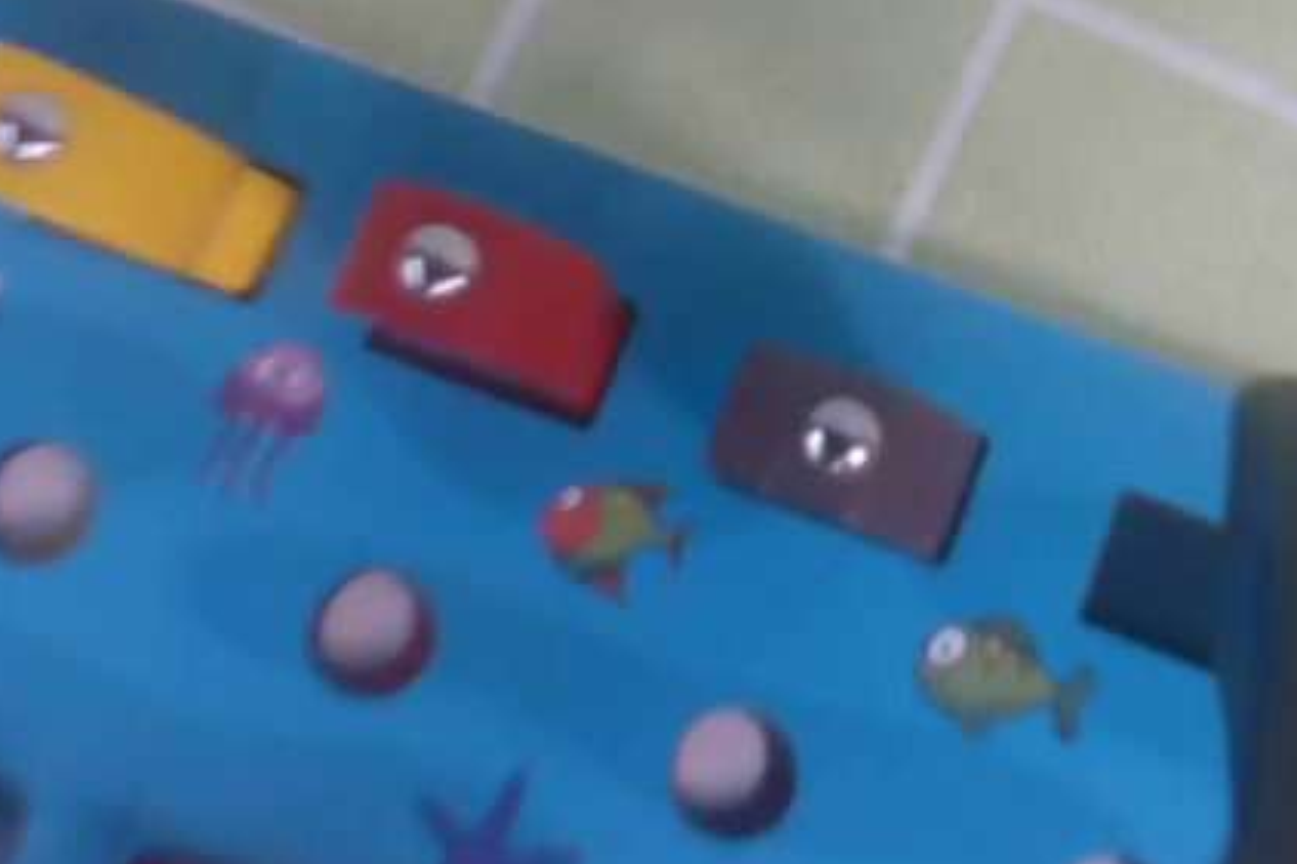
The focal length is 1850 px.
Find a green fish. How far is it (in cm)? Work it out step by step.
Pixel: (981, 671)
Opposite edges: (932, 635), (1078, 732)
Size in the image = sqrt((1078 - 932)**2 + (732 - 635)**2) = 175 px
Actual size ~ 1.8 cm
Distance = focal length * actual size / size in the image = 1850 * 1.8 / 175 = 19.0 cm
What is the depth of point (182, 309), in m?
0.196
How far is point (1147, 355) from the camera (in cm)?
20.0
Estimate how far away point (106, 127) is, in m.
0.164
